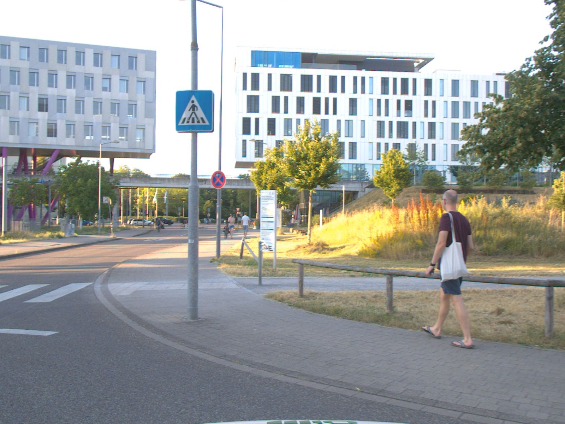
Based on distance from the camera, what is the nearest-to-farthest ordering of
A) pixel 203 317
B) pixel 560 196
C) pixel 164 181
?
pixel 203 317
pixel 560 196
pixel 164 181

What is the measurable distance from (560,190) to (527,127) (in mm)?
24220

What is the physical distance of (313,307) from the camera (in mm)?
9607

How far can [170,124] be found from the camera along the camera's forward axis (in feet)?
28.3

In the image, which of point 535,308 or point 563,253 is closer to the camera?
point 535,308

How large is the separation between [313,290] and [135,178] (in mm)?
70756

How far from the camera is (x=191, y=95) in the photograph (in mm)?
8561

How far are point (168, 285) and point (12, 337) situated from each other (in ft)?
18.2

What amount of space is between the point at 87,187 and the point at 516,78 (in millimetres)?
56187

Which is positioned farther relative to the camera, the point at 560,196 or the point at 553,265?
the point at 560,196

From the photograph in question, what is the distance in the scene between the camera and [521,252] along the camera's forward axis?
19494 millimetres

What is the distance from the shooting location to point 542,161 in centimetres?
946

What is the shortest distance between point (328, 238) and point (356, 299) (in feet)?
59.3

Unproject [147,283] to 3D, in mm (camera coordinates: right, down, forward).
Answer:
(-3225, 1628, 13650)

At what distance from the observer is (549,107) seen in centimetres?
855

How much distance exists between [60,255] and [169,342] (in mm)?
21334

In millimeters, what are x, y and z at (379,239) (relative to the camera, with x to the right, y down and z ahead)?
(3512, 960, 20657)

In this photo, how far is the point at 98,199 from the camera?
200 ft

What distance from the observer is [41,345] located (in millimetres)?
7166

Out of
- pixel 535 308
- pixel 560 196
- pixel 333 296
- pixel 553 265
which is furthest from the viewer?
pixel 560 196

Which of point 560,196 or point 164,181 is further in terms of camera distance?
point 164,181

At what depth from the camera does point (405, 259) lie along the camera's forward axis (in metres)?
19.4

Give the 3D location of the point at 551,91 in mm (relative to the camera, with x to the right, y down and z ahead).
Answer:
(4501, -1924, 9554)
